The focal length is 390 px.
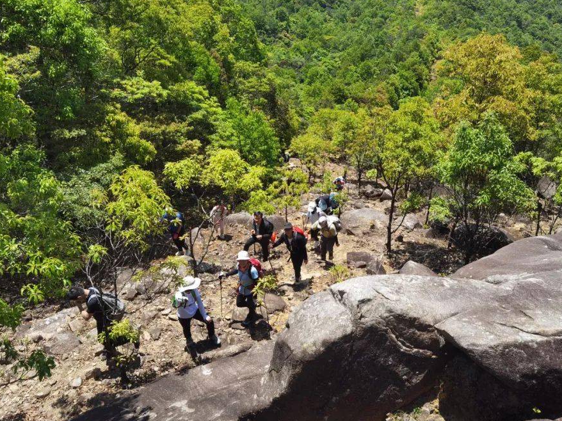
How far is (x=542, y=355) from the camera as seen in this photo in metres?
5.57

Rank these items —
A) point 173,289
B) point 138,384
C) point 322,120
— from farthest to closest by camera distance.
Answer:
point 322,120, point 173,289, point 138,384

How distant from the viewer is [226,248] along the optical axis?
1508 cm

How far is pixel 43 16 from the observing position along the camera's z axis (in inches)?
448

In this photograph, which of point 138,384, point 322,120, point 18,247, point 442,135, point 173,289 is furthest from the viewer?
point 322,120

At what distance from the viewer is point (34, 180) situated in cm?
661

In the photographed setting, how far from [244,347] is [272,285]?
148 cm

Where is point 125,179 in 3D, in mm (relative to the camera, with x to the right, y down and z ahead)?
(-3289, -669, 8622)

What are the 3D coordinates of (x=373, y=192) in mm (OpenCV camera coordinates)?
(5890, -1164, 24664)

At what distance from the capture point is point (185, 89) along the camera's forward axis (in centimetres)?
1919

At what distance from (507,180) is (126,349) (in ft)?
35.2

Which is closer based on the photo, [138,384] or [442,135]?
[138,384]

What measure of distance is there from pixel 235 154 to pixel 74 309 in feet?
20.3

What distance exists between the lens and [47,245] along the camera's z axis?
616 cm

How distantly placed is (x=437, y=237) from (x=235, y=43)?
27186 mm

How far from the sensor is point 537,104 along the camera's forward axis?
1854cm

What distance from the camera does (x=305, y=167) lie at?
102 ft

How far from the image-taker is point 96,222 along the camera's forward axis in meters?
9.49

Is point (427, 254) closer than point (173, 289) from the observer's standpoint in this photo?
No

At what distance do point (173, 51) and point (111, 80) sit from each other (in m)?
8.45

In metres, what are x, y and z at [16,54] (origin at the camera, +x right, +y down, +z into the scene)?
(-7.59, -4.50, 11.75)

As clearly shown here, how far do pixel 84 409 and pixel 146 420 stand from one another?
1788mm

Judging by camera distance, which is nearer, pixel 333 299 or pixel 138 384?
pixel 333 299
